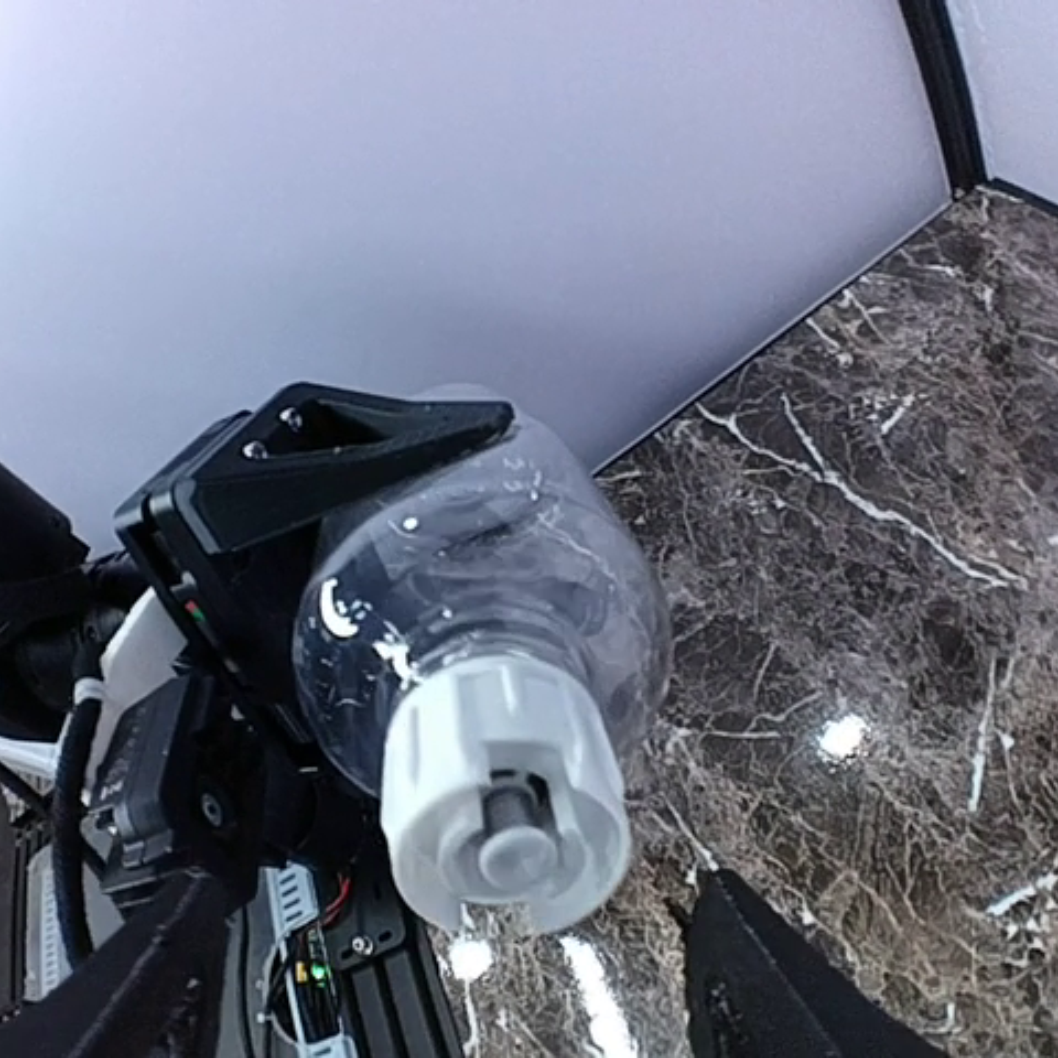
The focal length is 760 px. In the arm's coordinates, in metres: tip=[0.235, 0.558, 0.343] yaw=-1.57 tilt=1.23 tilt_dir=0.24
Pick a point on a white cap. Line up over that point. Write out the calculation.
White cap: at (508, 803)
Spot straight below the gripper: (458, 913)
Error right in the image ≈ 0.011 m
Error up in the image ≈ 0.013 m
Image right, in the arm's axes = (cos(yaw), sin(yaw)) = (cos(-1.57), sin(-1.57)) = (0.001, -1.000)
Image up, in the arm's axes = (-sin(yaw), cos(yaw)) = (1.000, 0.001)
Move = error right × image right + error up × image up = 0.011 × (0.001, -1.000) + 0.013 × (1.000, 0.001) = (0.013, -0.011) m
New position = tip + move = (0.235, 0.558) + (0.013, -0.011) = (0.248, 0.547) m
Length of the move = √(0.013² + (-0.011)²) = 0.017 m
Already lined up (within 0.02 m)? 0.017 < 0.02, so yes
